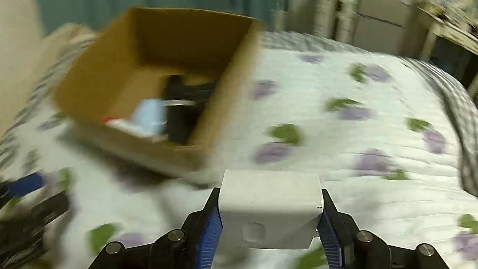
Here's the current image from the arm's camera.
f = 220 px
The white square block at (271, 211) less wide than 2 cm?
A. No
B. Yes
A
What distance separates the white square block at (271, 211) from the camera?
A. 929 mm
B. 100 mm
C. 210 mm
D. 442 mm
B
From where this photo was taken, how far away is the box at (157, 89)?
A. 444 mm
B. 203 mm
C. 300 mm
C
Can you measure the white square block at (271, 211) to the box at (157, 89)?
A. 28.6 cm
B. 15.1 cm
A
